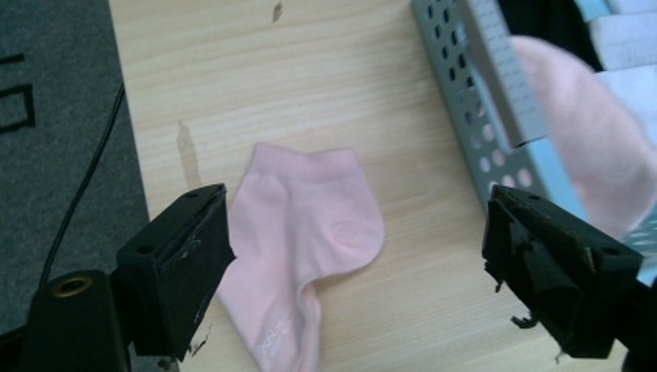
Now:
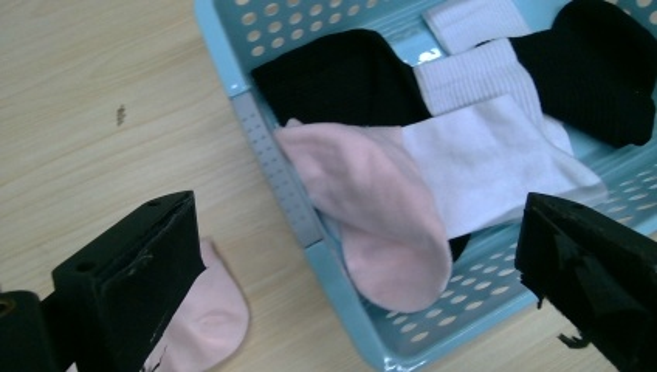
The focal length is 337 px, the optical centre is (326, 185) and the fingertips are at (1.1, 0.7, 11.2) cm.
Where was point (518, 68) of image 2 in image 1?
out of view
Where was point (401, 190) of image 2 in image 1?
[615, 114]
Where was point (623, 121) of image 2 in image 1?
out of view
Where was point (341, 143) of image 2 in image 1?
[549, 58]
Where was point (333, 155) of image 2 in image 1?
[535, 72]
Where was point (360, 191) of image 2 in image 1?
[558, 112]
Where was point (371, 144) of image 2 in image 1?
[582, 67]
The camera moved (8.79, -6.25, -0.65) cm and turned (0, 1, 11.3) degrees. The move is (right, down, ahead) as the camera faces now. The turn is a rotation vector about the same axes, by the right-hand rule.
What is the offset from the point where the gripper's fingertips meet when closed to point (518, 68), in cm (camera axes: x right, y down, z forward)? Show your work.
Same point in image 1: out of view, so can't triangulate
Depth ≈ 22.7 cm
Right of the camera ≈ 13.1 cm
Down from the camera ≈ -7.9 cm
Offset = (right, down, depth) - fingertips = (13.1, -7.9, 22.7) - (1.1, 0.7, 11.2) = (12.0, -8.6, 11.5) cm
Would the fingertips close on that exact spot? no
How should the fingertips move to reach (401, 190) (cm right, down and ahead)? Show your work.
Same point in image 1: (615, 114)
Lens distortion: small
Corrected for the turn = (615, 114) rotated by (0, -1, -11.3) degrees = (586, 61)
Disparity in x = 586 - 401 = 185 px
Pixels from centre = 586 - 326 = 260 px
Depth = (focal length * move right - pixels from centre * move ahead) / disparity = (337 * 8.79 - 260 * (-0.65)) / 185 = (2962.23 - (-169)) / 185 = 3131.23 / 185 = 16.9 cm
Right of the camera = (x - centre x) * depth / focal length = (401 - 326) * 16.9 / 337 = 3.8 cm
Down from the camera = (y - centre y) * depth / focal length = (190 - 185) * 16.9 / 337 = 0.3 cm
Offset = (right, down, depth) - fingertips = (3.8, 0.3, 16.9) - (1.1, 0.7, 11.2) = (2.7, -0.4, 5.7) cm
Would the fingertips close on that exact spot? no
